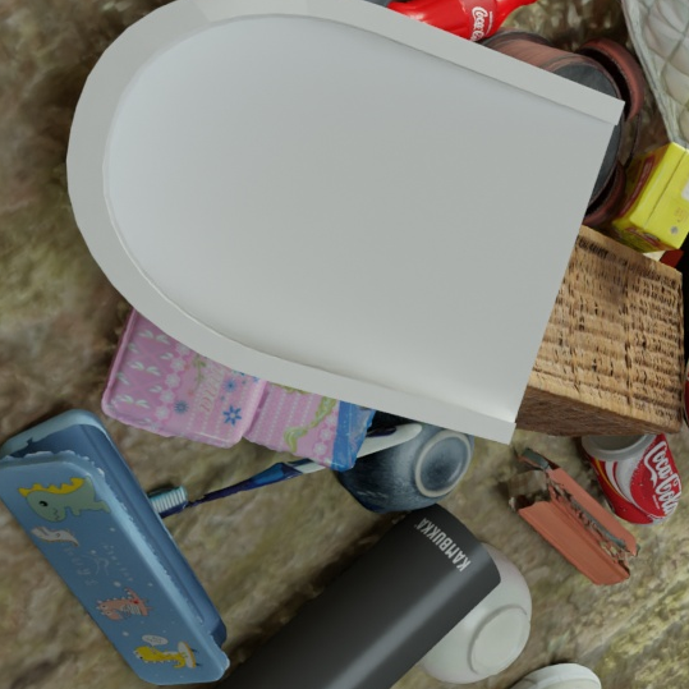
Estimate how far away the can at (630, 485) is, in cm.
96.4
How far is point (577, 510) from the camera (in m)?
0.933
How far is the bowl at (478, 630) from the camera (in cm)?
91.6
